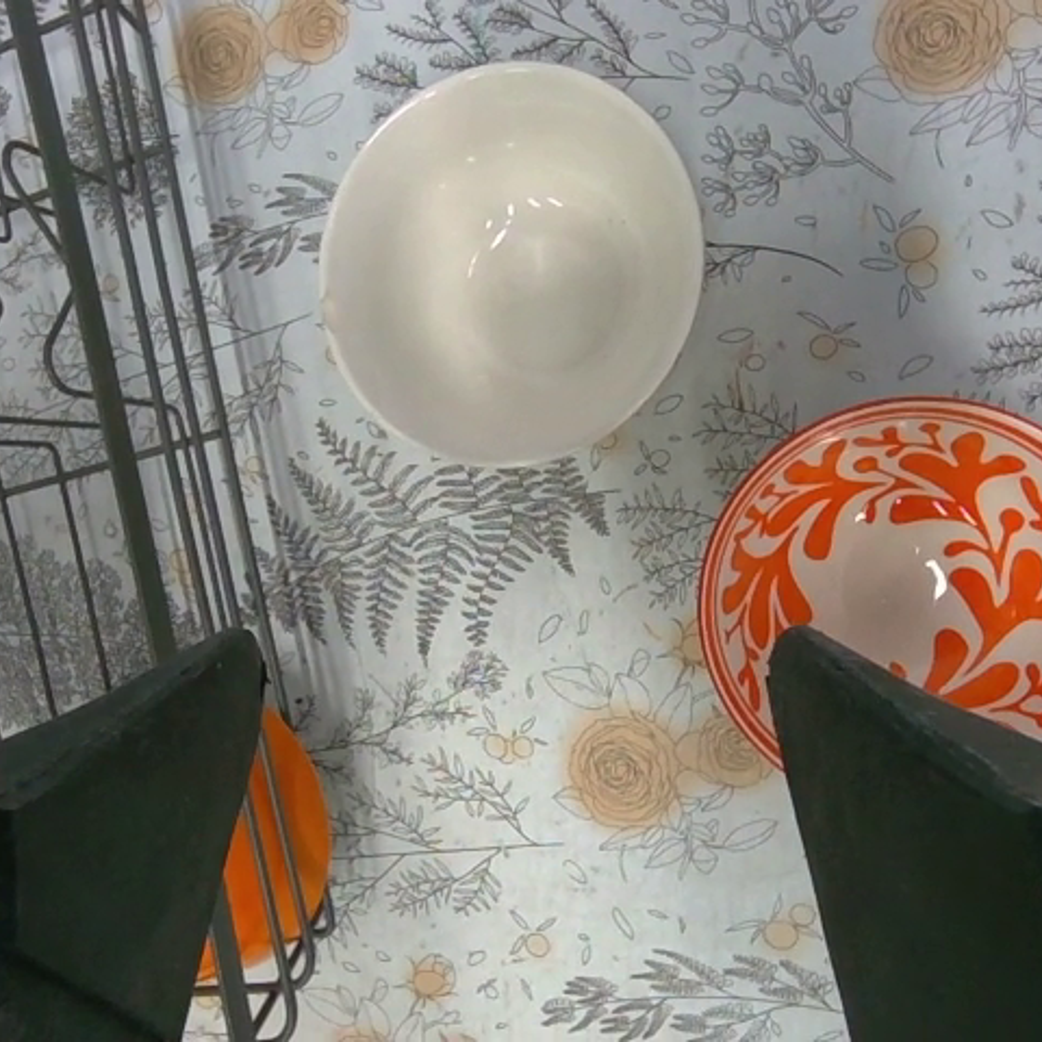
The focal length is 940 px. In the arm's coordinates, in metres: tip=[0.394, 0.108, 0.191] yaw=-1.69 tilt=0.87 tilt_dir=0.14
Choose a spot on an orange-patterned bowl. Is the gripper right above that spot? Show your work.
Orange-patterned bowl: pixel (928, 532)
Spot straight below the gripper: (673, 559)
Offset right in the image ≈ 0.080 m
Offset up in the image ≈ 0.011 m
Image right, in the arm's axes = (cos(yaw), sin(yaw)) = (cos(-1.69), sin(-1.69)) = (-0.119, -0.993)
Image up, in the arm's axes = (-sin(yaw), cos(yaw)) = (0.993, -0.119)
Move = offset right * image right + offset up * image up = 0.080 * (-0.119, -0.993) + 0.011 * (0.993, -0.119) = (0.001, -0.081) m
Target = tip + move = (0.394, 0.108) + (0.001, -0.081) = (0.395, 0.027) m
Distance to move = sqrt(0.001^2 + (-0.081)^2) = 0.081 m
Lined up (within 0.02 m)? 0.081 >= 0.02, so no
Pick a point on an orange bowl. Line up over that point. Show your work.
Orange bowl: pixel (296, 780)
Spot straight below the gripper: (673, 559)
Offset right in the image ≈ -0.129 m
Offset up in the image ≈ -0.080 m
Image right, in the arm's axes = (cos(yaw), sin(yaw)) = (cos(-1.69), sin(-1.69)) = (-0.119, -0.993)
Image up, in the arm's axes = (-sin(yaw), cos(yaw)) = (0.993, -0.119)
Move = offset right * image right + offset up * image up = -0.129 * (-0.119, -0.993) + (-0.080) * (0.993, -0.119) = (-0.064, 0.138) m
Target = tip + move = (0.394, 0.108) + (-0.064, 0.138) = (0.330, 0.246) m
Distance to move = sqrt((-0.064)^2 + 0.138^2) = 0.152 m
Lined up before the move (within 0.02 m)? 0.152 >= 0.02, so no
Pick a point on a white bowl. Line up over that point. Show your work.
White bowl: pixel (513, 229)
Spot straight below the gripper: (673, 559)
Offset right in the image ≈ -0.057 m
Offset up in the image ≈ 0.117 m
Image right, in the arm's axes = (cos(yaw), sin(yaw)) = (cos(-1.69), sin(-1.69)) = (-0.119, -0.993)
Image up, in the arm's axes = (-sin(yaw), cos(yaw)) = (0.993, -0.119)
Move = offset right * image right + offset up * image up = -0.057 * (-0.119, -0.993) + 0.117 * (0.993, -0.119) = (0.123, 0.043) m
Target = tip + move = (0.394, 0.108) + (0.123, 0.043) = (0.517, 0.151) m
Distance to move = sqrt(0.123^2 + 0.043^2) = 0.130 m
Lined up before the move (within 0.02 m)? 0.130 >= 0.02, so no
